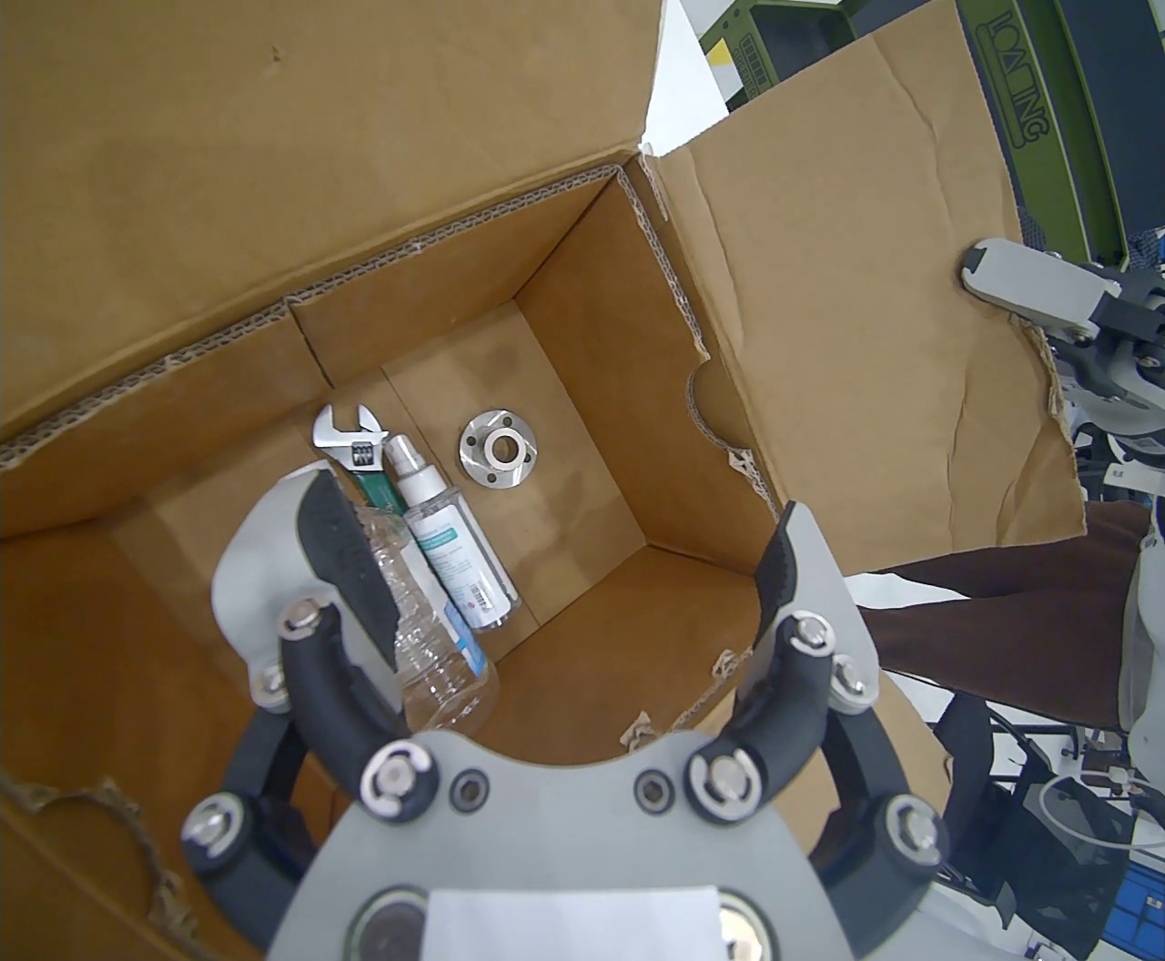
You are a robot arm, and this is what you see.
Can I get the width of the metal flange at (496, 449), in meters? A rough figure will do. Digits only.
0.05

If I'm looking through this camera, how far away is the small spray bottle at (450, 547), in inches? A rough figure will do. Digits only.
10

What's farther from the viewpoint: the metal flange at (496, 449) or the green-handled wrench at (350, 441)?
metal flange

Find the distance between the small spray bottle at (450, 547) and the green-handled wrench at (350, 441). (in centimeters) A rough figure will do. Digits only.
9

